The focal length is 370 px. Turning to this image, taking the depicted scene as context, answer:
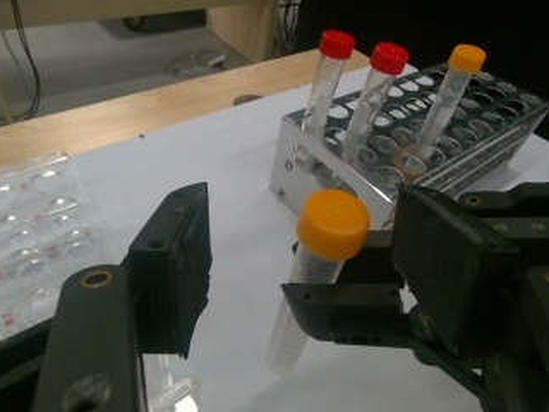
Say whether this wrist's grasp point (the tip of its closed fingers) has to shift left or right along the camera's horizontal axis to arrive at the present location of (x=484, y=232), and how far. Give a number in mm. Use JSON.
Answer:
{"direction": "right", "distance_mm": 32}

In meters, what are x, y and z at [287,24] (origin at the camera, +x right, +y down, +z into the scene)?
(0.062, -0.894, 1.828)

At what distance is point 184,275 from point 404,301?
0.720 ft

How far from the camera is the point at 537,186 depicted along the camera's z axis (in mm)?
141

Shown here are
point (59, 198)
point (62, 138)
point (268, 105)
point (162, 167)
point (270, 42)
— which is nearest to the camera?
point (59, 198)

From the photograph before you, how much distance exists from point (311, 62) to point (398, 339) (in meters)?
0.499

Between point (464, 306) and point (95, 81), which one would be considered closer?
point (464, 306)

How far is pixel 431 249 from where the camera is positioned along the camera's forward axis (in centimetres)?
8.4

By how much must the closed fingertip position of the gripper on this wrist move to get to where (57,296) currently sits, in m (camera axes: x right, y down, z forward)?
(-0.100, 0.032, 0.043)

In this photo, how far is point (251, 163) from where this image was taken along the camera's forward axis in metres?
0.340

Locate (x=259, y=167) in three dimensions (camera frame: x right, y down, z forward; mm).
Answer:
(-14, -35, 338)

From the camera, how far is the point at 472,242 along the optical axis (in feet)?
0.226

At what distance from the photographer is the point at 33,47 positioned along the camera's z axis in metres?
1.767

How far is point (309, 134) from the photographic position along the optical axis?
0.848ft

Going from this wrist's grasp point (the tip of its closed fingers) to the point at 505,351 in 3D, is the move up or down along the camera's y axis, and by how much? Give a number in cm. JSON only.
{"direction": "down", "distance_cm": 2.1}

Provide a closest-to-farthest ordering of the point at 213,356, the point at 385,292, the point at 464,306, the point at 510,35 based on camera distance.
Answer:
the point at 464,306 < the point at 385,292 < the point at 213,356 < the point at 510,35

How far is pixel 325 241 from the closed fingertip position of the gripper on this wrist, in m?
0.009

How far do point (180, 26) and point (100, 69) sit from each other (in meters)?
0.680

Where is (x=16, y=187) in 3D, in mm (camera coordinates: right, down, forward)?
(-136, -9, 189)

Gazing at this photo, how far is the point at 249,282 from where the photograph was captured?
0.834 feet

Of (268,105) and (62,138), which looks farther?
(268,105)

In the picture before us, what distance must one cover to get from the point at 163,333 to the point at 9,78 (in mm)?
1912

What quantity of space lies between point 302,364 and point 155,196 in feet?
0.551

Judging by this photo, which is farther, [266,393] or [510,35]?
[510,35]

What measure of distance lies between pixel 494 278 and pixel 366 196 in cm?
16.9

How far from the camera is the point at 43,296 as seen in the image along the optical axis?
0.505 ft

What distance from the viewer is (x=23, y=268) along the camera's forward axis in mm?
161
